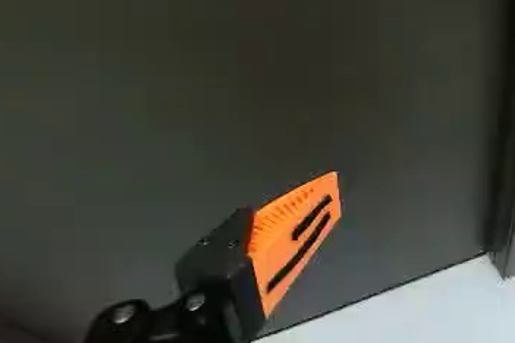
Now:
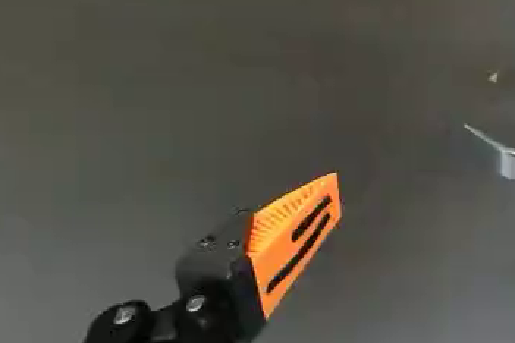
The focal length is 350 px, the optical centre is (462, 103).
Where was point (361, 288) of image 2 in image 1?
[311, 1]
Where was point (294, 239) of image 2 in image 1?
on the gripper
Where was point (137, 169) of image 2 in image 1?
out of view
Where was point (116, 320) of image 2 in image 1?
on the gripper
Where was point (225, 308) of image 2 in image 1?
on the gripper
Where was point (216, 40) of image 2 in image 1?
out of view
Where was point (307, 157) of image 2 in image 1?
out of view
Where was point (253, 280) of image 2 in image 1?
on the gripper
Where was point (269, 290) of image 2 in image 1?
on the gripper
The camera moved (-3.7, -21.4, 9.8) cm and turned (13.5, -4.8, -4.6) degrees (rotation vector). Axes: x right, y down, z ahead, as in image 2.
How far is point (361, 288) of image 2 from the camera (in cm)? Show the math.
Match in image 1: (311, 1)
Lens distortion: small
Without the rotation = (311, 1) rotated by (-13.5, 4.8, 4.6) degrees = (355, 78)
Disparity in y = 78 - 288 = -210 px
Pixels from centre = 78 - 103 = -25 px
Depth = (focal length × move down - pixels from centre × move ahead) / disparity = (350 × (-21.4) - (-25) × 9.8) / (-210) = (-7490 - (-245)) / (-210) = -7245 / (-210) = 34.5 cm
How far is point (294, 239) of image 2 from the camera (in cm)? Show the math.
Match in image 1: it moves with the camera, so can't triangulate
Depth ≈ 14.3 cm
